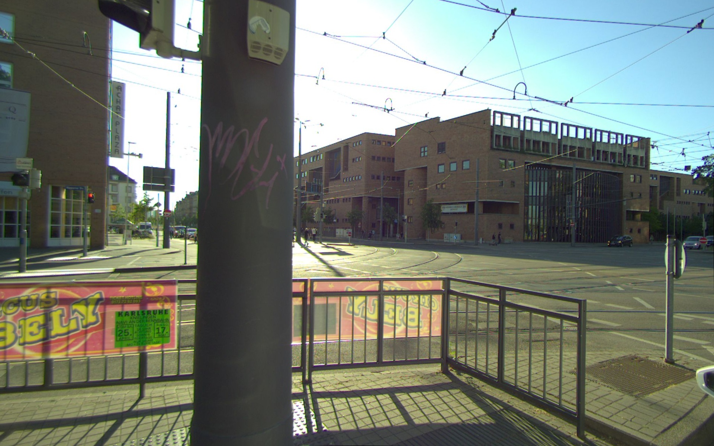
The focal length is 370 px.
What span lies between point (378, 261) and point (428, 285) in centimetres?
696

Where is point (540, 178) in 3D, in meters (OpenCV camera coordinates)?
(29.81, -7.49, 60.26)

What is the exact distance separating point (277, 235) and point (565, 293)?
9.36 m

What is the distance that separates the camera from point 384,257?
18.7m

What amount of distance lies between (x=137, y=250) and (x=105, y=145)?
11.4m

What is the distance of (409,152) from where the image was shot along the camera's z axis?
69.6 meters

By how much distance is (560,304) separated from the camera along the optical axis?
7777mm

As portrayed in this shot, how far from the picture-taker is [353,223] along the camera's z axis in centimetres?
7461

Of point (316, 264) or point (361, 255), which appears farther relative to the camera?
point (361, 255)

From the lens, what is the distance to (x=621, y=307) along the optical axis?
7.52 metres

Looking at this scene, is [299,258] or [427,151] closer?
[299,258]

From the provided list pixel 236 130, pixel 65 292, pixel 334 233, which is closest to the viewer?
pixel 236 130

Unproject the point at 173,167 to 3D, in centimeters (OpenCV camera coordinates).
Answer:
(-1472, -441, 2890)

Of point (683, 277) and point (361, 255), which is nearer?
point (683, 277)

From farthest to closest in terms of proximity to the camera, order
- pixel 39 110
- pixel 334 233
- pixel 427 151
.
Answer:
pixel 427 151, pixel 334 233, pixel 39 110

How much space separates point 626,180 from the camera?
229 ft

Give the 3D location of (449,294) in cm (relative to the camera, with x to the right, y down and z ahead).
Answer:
(211, 157, 865)

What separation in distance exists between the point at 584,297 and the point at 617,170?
75.8 m

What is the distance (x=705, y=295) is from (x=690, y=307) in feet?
7.55

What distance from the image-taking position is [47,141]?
72.3 feet

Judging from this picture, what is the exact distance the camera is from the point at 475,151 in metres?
58.4

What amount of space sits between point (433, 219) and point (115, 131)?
43.3 meters

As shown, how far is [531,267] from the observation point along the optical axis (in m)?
15.3
